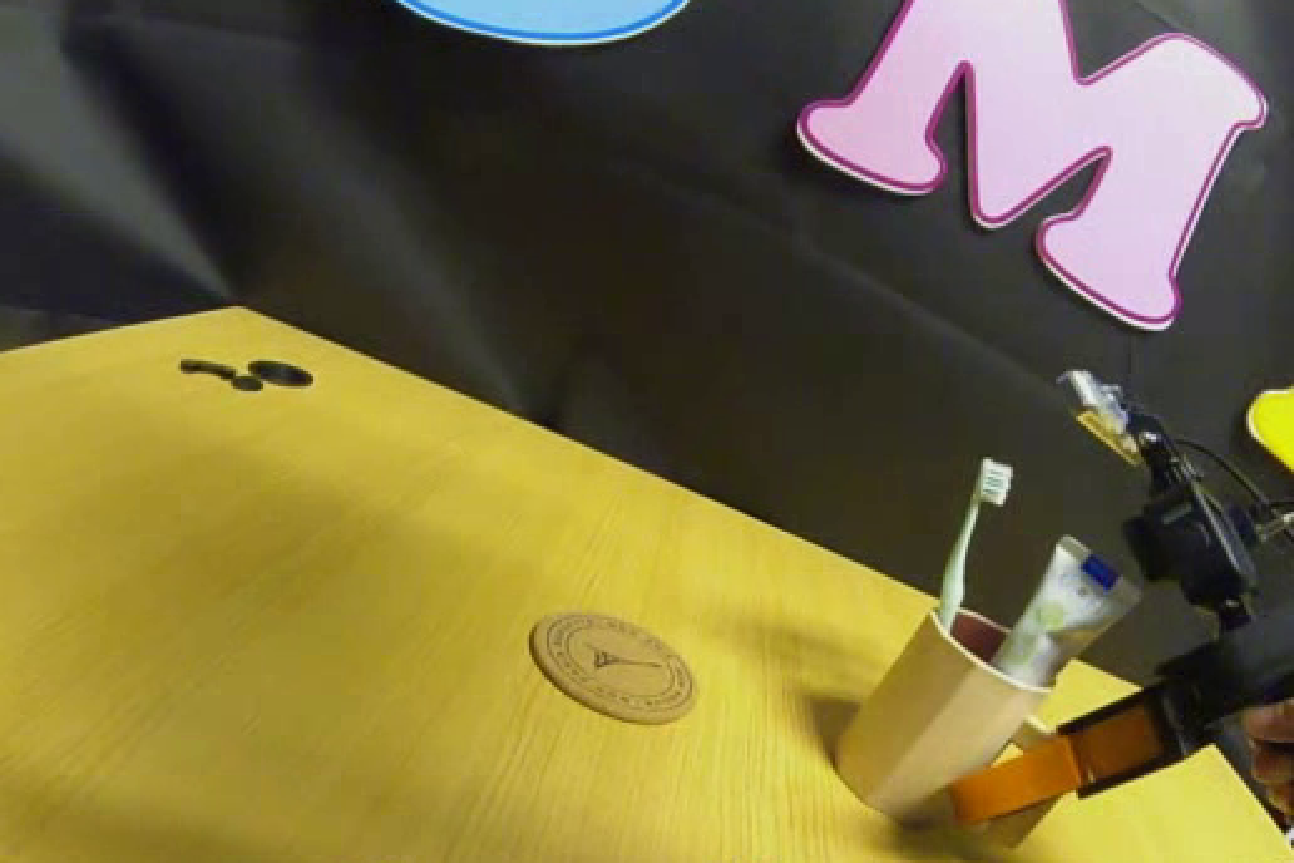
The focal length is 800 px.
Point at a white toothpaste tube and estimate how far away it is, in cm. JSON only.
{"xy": [1077, 605], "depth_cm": 31.1}
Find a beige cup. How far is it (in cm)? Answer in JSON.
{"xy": [944, 718], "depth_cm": 33.4}
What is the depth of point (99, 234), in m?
0.59
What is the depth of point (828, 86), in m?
0.48
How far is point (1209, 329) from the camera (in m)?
0.50
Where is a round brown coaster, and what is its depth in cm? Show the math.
Pixel: (610, 661)
Edge pixels: (534, 627), (691, 705)
Size in pixels = sqrt((691 - 534)^2 + (705 - 627)^2) = 175 px
Actual size: about 9.1 cm
Distance = focal length * actual size / size in pixels = 800 * 9.1 / 175 = 41.6 cm
